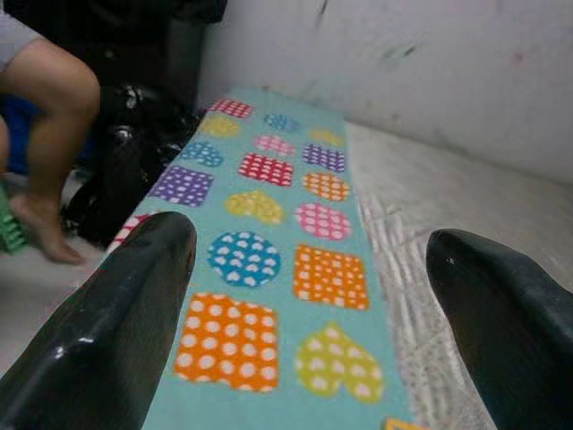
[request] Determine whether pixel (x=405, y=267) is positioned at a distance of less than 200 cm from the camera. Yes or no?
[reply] yes
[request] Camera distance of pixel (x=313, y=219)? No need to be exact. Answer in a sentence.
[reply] I'd estimate 75 cm.
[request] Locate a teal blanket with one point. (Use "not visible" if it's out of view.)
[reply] (x=269, y=196)
